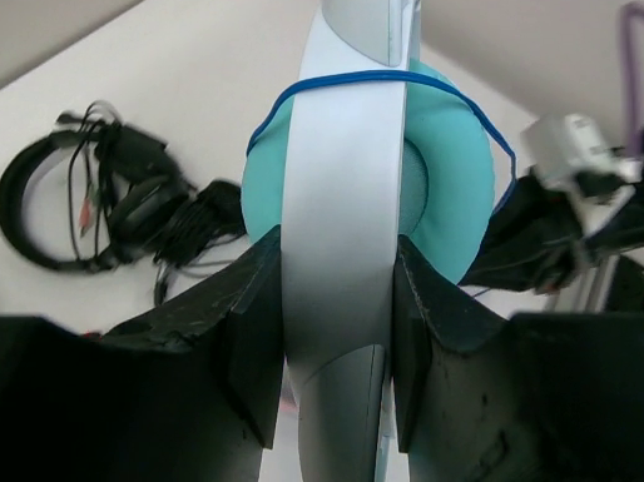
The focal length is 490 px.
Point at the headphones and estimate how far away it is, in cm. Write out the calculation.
Pixel: (168, 219)
Endpoints: (14, 159), (199, 253)
Apparent size = √((199 − 14)² + (253 − 159)²) = 208 px
Physical size ≈ 21.2 cm
Distance from the camera = focal length × physical size / apparent size = 490 × 21.2 / 208 = 49.9 cm
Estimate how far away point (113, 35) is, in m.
0.66
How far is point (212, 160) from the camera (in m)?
0.61
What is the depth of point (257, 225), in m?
0.14
